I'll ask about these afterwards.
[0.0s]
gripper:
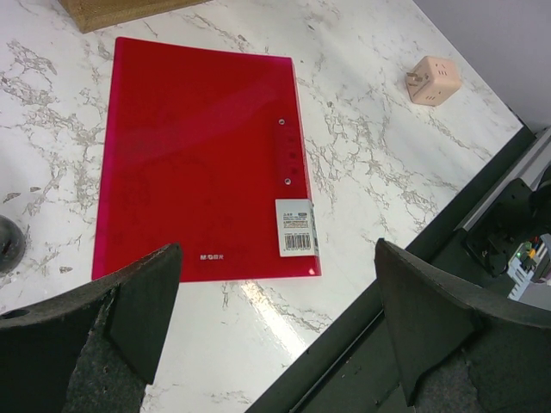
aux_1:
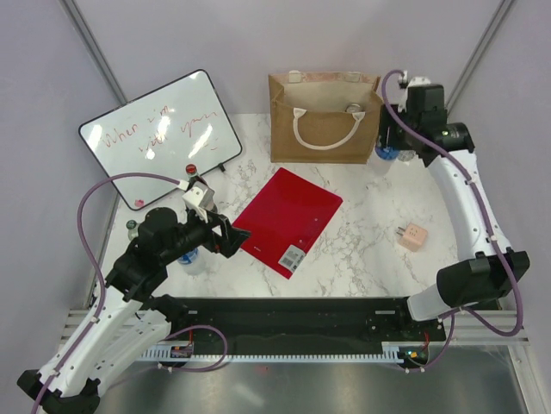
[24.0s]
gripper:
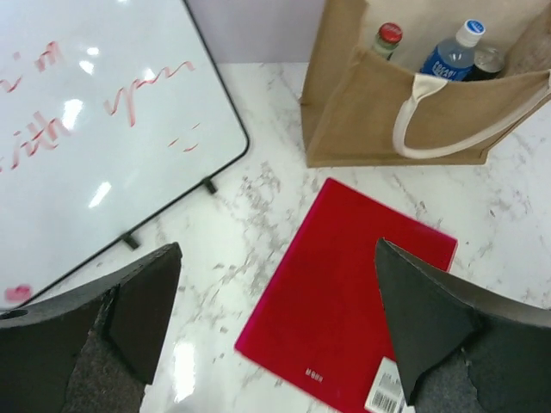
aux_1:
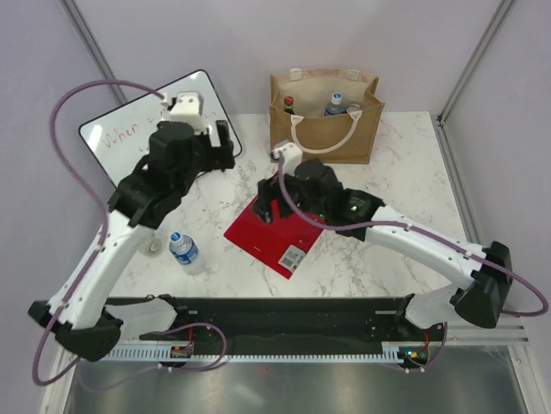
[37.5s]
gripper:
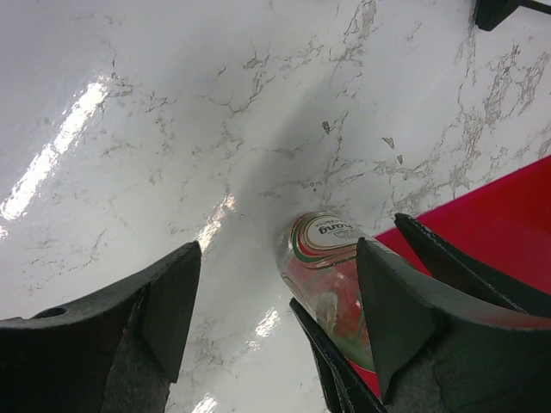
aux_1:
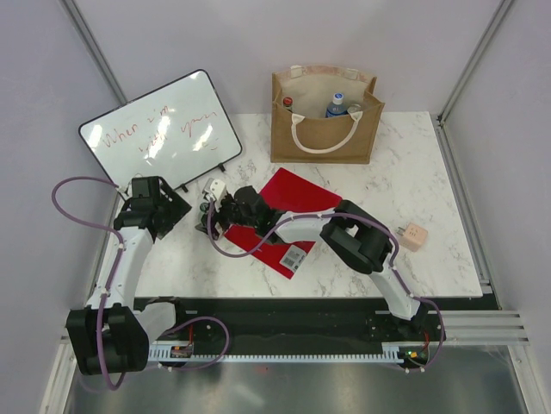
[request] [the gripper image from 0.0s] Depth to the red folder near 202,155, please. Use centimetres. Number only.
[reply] 40.6
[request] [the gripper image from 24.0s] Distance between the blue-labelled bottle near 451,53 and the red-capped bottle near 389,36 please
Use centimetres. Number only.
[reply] 16.6
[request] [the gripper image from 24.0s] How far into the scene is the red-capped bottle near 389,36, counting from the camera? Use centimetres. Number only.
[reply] 38.0
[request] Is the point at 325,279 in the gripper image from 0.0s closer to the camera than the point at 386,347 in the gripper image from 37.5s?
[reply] no
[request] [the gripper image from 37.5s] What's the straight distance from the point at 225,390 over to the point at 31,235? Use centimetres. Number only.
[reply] 20.1
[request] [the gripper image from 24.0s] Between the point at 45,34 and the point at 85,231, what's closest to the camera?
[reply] point at 45,34
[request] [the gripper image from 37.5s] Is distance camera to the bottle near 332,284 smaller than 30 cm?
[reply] yes
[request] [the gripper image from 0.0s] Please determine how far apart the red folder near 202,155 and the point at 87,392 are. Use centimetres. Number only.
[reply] 34.7
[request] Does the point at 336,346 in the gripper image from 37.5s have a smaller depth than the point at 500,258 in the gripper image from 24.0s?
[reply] yes
